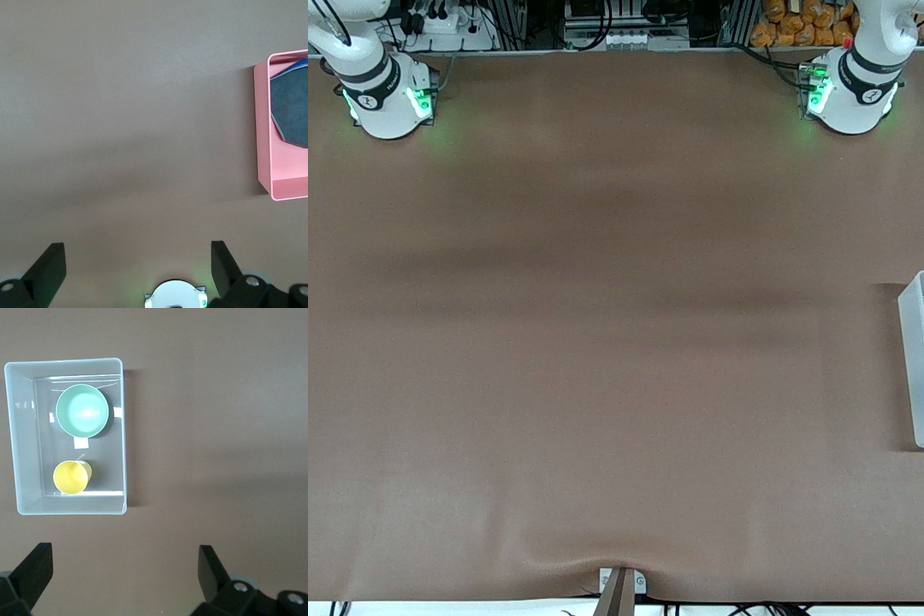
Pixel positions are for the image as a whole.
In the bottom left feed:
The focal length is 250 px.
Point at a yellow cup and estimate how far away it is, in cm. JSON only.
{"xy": [70, 477], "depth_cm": 57.1}
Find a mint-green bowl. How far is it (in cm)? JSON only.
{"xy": [83, 411], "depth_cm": 60.2}
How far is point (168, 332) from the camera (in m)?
0.570
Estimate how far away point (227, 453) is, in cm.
60.2
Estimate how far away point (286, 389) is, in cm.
57.6
